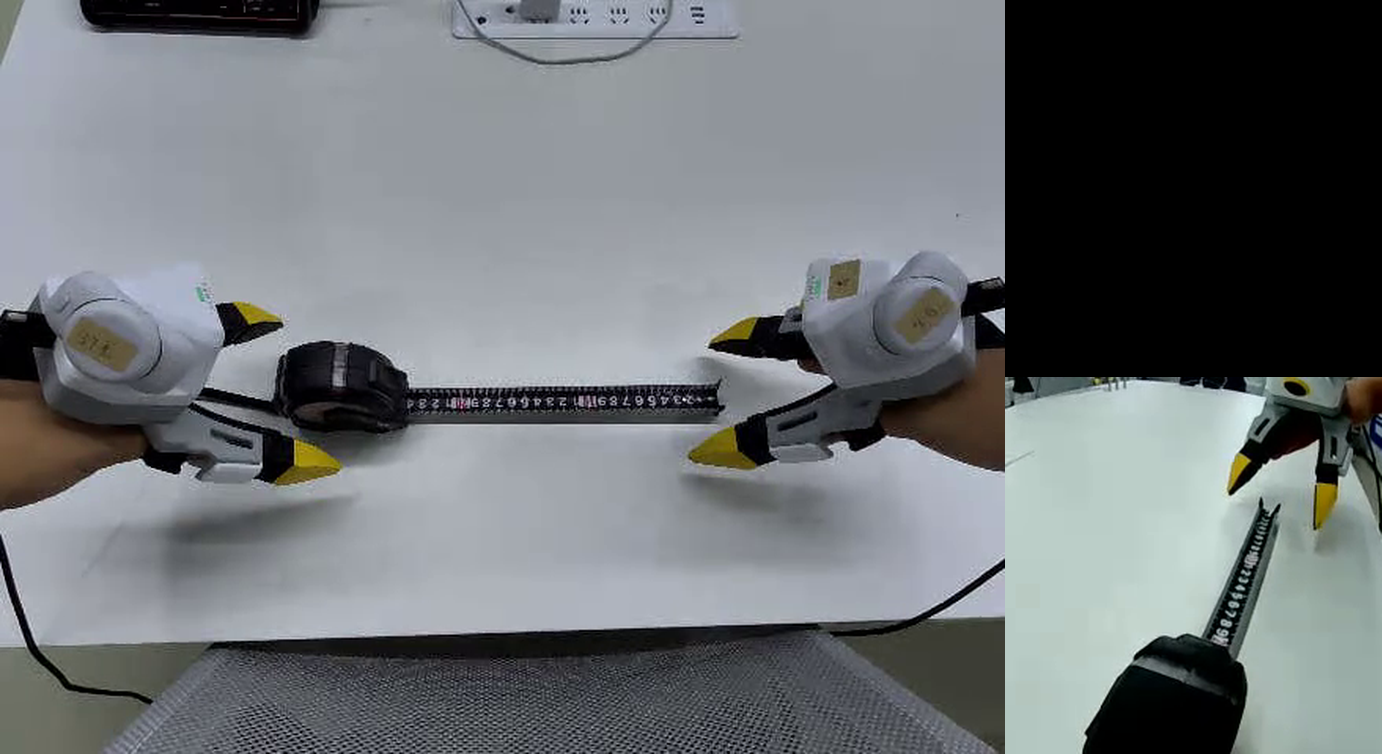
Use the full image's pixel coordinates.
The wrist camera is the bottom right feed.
the point at <1159, 621>-the black tape measure case at pixel <1162, 741> closer to camera:
black tape measure case at pixel <1162, 741>
the point at <1359, 655> / the black tape measure case at pixel <1162, 741> distance (inches):
8
the point at <1236, 441> camera range (inches):
25
est. distance the point at <1323, 601> to the point at <1159, 621> (inches):
6
the point at <1270, 595> distance from lens (inches):
10
the point at <1359, 655> camera range (inches):
9
sensor-to-point at <1225, 698> distance (inches):
4
